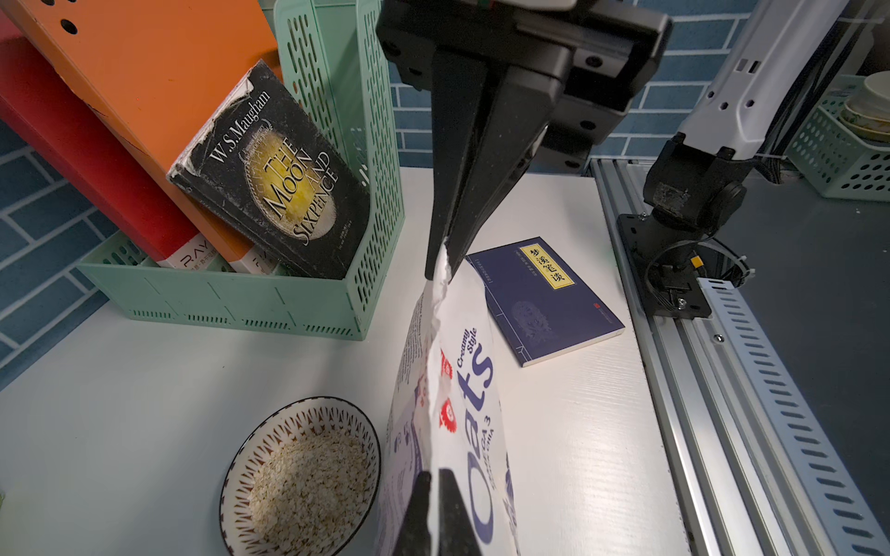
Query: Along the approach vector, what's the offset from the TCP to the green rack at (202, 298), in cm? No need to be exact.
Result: 25cm
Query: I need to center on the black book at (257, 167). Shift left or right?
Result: Left
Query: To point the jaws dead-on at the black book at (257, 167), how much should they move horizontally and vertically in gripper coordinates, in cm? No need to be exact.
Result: Left 16cm, up 6cm
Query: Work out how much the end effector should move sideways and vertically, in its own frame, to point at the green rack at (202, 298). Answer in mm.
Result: Left 260mm, down 69mm
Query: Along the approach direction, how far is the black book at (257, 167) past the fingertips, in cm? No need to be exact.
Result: 24cm
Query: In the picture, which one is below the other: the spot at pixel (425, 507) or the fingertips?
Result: The spot at pixel (425, 507)
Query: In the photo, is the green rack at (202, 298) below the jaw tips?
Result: No
